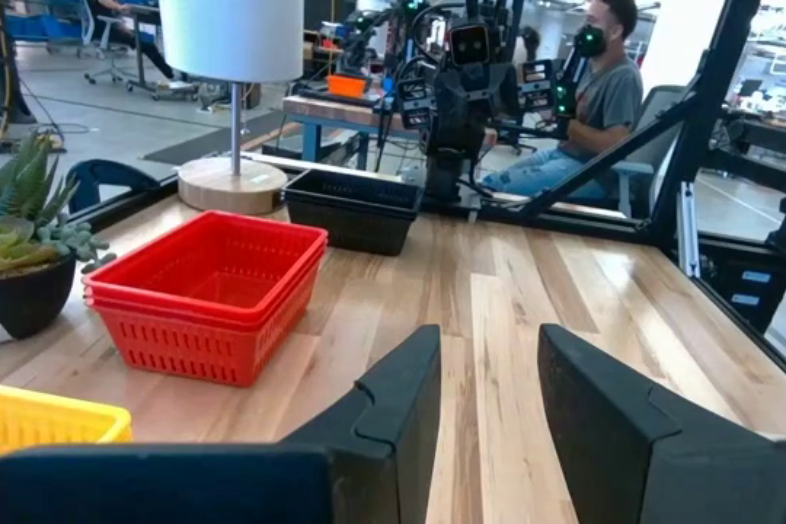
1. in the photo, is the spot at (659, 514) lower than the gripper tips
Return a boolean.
true
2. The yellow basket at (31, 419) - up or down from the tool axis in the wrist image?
down
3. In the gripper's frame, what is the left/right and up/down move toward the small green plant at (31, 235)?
left by 30 cm, down by 3 cm
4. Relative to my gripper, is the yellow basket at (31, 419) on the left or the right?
left
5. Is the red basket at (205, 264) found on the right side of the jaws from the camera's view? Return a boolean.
false
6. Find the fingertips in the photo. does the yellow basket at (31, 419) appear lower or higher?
lower
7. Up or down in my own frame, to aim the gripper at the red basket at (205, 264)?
down
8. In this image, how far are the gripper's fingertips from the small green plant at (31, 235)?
about 37 cm
